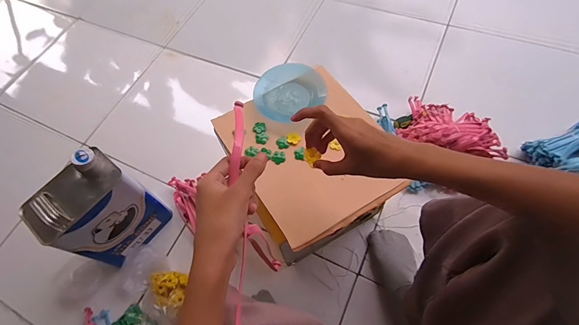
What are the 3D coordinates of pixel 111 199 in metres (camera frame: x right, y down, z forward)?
(-0.316, 0.065, 0.547)

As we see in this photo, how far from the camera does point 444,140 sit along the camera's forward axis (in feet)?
2.171

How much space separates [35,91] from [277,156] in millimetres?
904

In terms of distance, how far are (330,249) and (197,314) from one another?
48.8cm

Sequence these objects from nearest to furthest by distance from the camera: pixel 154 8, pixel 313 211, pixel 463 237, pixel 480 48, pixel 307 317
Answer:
pixel 307 317, pixel 463 237, pixel 313 211, pixel 480 48, pixel 154 8

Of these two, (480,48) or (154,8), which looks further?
(154,8)

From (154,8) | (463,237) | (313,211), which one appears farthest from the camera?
(154,8)

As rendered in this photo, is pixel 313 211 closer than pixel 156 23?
Yes

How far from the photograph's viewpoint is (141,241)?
2.250ft

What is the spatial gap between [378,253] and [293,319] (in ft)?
1.243

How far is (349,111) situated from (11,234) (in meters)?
0.898

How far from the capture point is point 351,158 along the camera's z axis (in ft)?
1.185

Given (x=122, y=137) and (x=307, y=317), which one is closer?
(x=307, y=317)

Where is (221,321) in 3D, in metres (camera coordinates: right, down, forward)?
(-0.057, 0.132, 0.266)

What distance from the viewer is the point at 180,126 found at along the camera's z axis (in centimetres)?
94.4

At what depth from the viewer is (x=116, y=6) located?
1156 mm

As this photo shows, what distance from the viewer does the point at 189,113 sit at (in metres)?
0.946

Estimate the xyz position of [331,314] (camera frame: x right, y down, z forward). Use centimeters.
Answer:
(8.3, 30.5, 65.3)

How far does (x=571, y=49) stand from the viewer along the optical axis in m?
0.865

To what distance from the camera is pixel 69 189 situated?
1.775 feet

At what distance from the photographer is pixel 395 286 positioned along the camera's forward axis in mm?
623

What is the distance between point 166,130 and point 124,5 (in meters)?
0.594

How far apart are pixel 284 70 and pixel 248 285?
1.443ft
